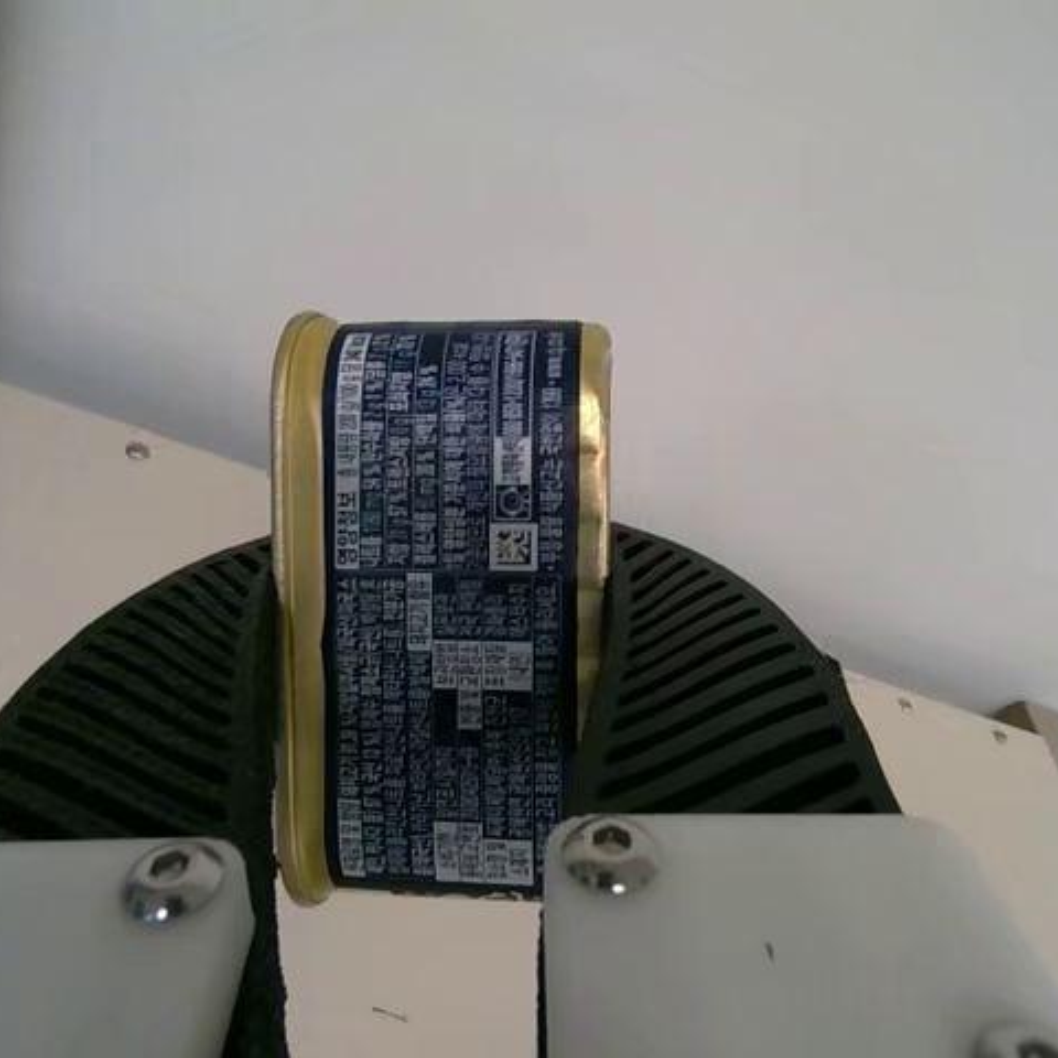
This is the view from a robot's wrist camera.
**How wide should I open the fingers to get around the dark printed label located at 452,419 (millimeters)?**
33 millimeters.

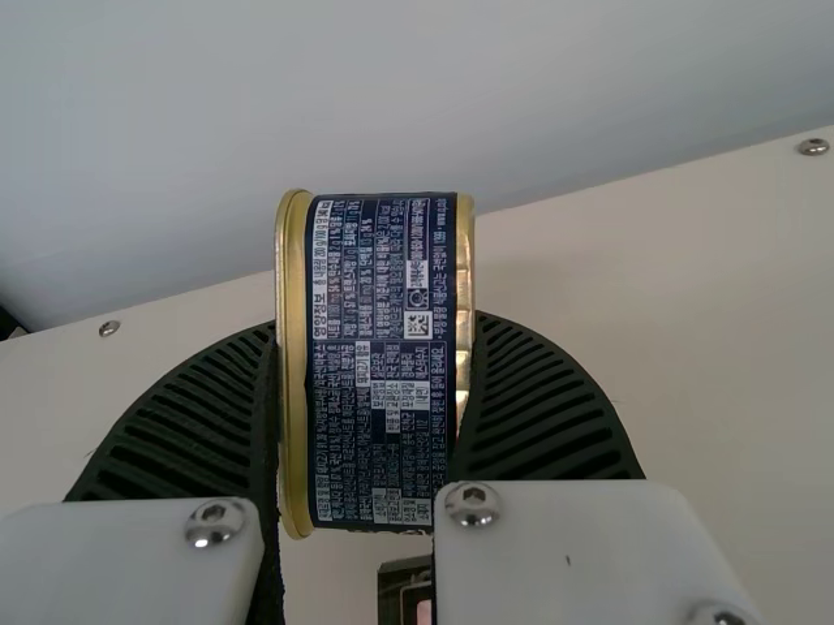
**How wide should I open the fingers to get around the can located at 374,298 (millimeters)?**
43 millimeters.

